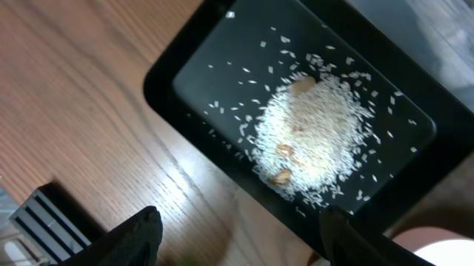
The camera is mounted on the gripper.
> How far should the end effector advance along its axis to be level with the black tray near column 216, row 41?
approximately 20.3 cm
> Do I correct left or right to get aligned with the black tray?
left
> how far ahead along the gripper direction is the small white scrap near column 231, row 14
approximately 21.0 cm
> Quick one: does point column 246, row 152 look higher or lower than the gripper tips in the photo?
higher
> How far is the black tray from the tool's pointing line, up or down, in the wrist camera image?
up by 4.8 cm
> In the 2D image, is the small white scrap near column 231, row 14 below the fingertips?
no
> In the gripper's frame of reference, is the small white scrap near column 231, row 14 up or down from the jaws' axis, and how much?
up by 7.4 cm
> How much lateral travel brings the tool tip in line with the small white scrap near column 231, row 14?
left by 0.8 cm
